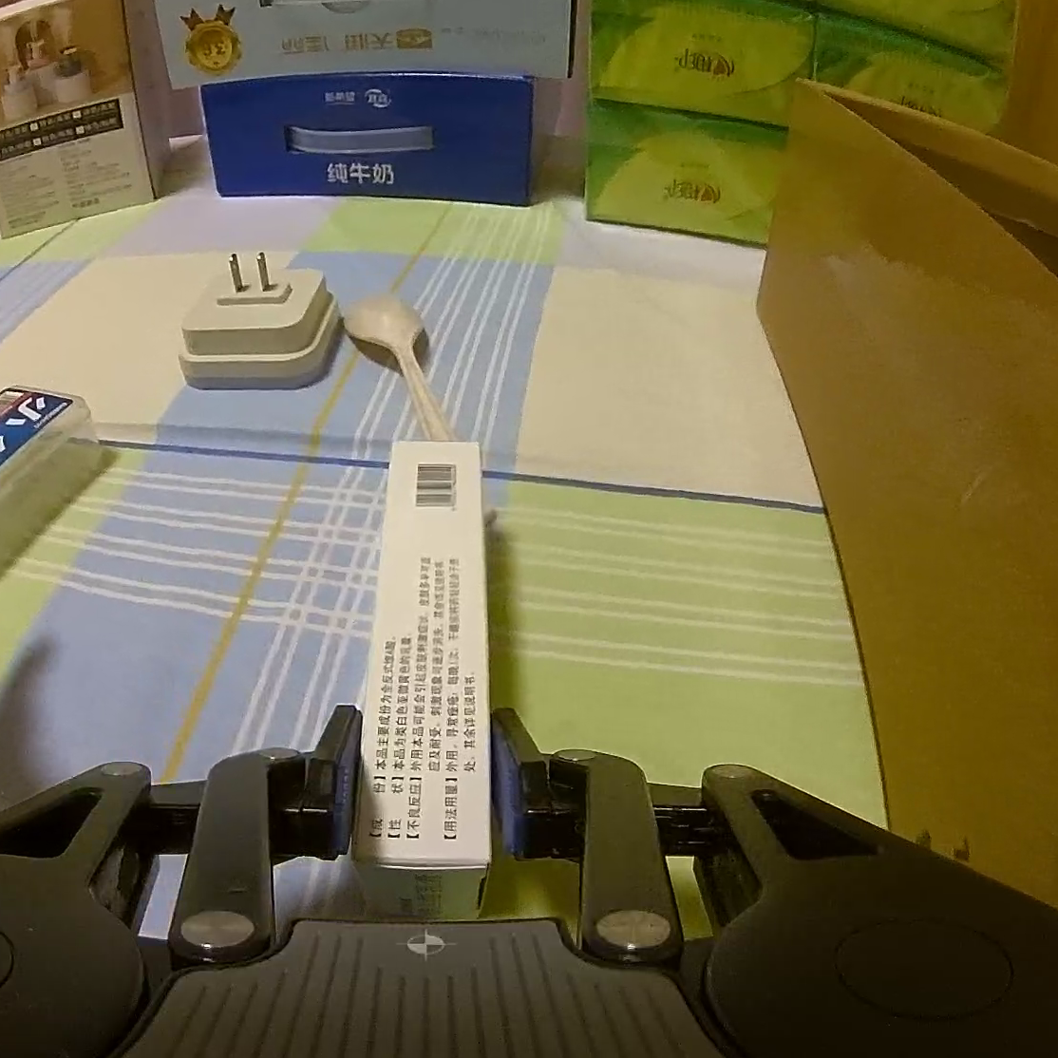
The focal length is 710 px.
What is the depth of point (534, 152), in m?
0.394
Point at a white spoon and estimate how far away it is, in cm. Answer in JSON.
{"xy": [387, 324], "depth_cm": 29.1}
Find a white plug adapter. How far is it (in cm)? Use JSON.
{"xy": [271, 328], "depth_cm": 27.1}
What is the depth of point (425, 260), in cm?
36.3
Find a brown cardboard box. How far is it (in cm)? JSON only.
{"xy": [977, 324], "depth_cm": 12.3}
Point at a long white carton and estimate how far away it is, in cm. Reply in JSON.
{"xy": [424, 786], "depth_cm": 11.5}
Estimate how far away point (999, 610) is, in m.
0.115
